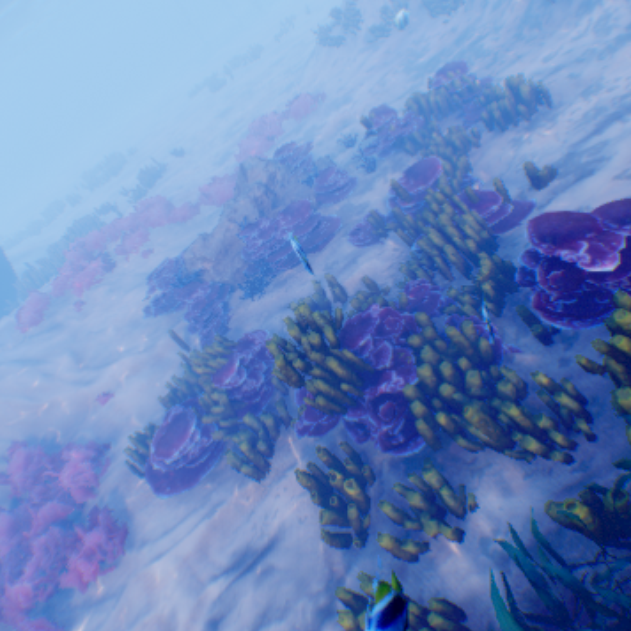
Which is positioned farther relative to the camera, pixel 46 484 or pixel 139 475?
pixel 46 484

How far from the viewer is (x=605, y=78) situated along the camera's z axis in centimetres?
1137

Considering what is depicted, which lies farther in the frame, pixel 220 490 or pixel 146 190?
pixel 146 190

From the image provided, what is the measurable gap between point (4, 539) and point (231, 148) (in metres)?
17.7

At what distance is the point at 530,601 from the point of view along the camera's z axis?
16.9ft

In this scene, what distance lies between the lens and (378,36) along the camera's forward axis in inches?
826

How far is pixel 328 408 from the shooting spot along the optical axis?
23.3 feet

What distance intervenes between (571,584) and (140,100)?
2688 inches

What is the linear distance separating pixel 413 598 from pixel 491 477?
1.44 m

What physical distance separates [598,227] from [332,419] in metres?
4.11

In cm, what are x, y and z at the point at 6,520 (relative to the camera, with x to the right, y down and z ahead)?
(-606, 396, 1114)

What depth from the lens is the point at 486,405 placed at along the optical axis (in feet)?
21.3

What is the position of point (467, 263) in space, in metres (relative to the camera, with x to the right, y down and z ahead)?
(2.31, -0.84, 8.81)

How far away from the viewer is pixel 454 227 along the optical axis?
872cm

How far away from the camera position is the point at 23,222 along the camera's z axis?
4418 centimetres

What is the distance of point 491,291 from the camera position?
7.50 metres

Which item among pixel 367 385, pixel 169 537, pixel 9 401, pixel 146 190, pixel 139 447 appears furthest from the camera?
pixel 146 190

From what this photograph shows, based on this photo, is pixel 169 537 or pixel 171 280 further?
pixel 171 280

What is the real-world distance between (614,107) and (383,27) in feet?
42.6

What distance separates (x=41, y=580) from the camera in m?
10.4

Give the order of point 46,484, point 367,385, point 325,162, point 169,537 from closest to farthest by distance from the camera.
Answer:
point 367,385, point 169,537, point 46,484, point 325,162

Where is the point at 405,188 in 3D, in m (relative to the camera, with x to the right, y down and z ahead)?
(1.75, -2.54, 11.11)

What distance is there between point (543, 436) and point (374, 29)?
765 inches
